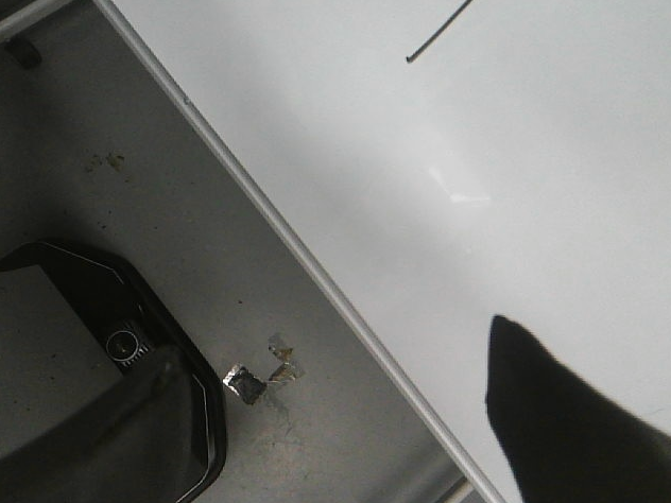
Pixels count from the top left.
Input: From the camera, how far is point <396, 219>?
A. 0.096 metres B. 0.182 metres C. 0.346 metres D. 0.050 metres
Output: C
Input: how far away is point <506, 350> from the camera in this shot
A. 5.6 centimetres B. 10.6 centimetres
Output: B
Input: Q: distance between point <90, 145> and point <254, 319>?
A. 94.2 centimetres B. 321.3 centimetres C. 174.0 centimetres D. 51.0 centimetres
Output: D
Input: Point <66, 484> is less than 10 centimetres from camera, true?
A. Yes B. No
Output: A
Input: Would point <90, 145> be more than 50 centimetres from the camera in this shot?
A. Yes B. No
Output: A
